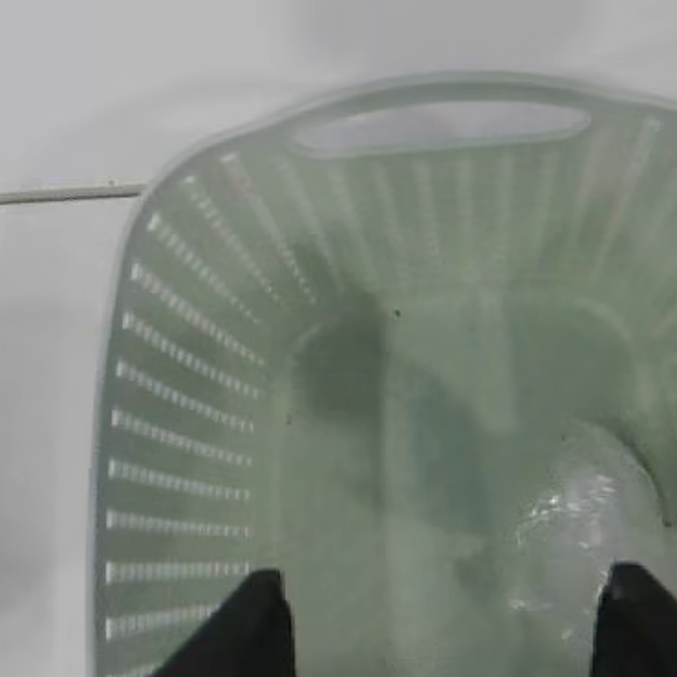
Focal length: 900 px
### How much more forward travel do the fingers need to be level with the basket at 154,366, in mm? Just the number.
110

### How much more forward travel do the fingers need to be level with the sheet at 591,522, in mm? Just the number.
133

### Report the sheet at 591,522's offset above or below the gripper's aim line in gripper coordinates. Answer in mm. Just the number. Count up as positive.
-72

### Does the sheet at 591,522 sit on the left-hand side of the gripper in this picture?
no

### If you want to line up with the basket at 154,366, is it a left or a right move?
left

